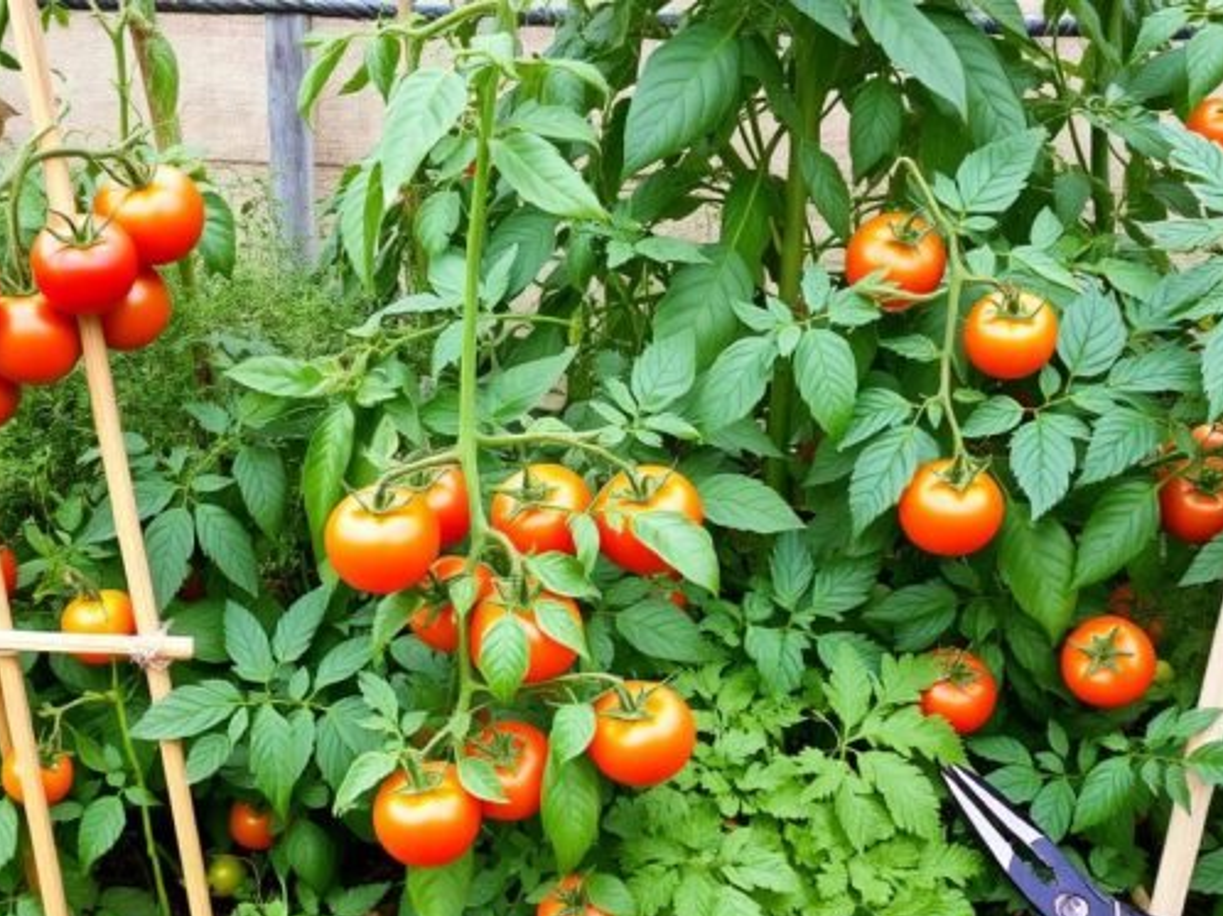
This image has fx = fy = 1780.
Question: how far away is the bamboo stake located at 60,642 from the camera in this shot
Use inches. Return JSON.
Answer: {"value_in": 43.3}

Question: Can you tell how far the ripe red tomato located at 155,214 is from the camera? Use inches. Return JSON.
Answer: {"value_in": 41.1}

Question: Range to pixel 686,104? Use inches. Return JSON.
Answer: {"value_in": 45.0}

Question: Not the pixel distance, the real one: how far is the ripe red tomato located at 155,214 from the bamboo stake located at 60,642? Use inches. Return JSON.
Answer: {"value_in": 10.6}

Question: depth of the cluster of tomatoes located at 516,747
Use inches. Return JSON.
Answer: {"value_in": 42.7}

